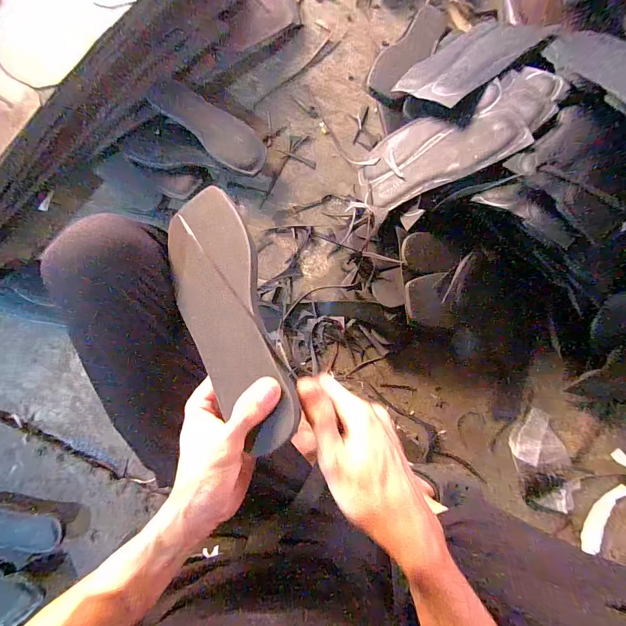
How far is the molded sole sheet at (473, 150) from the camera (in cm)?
55.0
